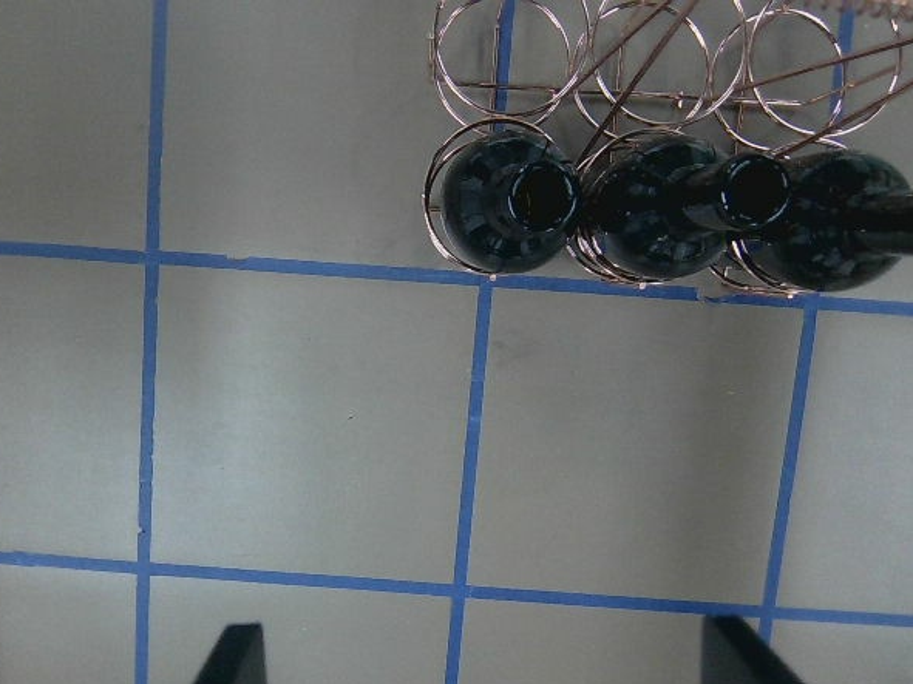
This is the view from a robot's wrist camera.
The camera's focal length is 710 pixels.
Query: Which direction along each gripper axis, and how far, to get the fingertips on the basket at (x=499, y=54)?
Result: 1.5 in to the right / 9.7 in up / 14.1 in forward
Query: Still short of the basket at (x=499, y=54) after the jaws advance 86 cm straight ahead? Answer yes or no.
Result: no
